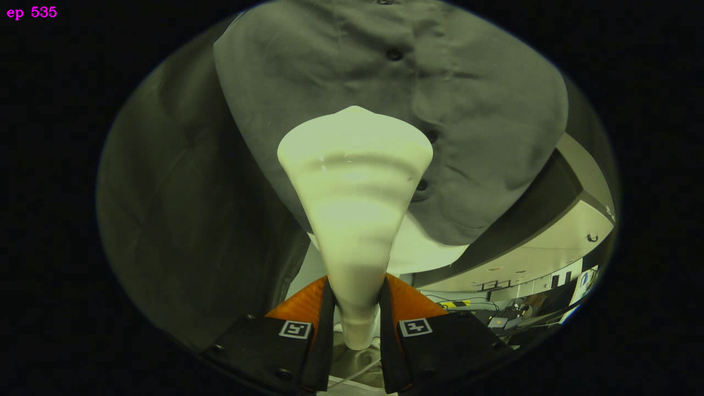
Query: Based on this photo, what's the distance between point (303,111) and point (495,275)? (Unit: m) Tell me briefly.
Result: 0.702 m or so.
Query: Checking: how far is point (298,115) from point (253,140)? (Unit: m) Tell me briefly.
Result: Straight line: 0.090 m.
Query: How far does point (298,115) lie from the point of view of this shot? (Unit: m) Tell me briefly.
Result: Roughly 0.176 m.
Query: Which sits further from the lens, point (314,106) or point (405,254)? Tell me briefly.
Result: Point (405,254), it's more distant.
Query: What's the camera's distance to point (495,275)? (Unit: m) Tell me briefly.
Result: 0.424 m or so.
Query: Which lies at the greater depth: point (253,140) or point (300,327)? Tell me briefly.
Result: Point (253,140), I'd say.
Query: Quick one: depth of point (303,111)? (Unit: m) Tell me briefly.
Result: Maybe 0.172 m.
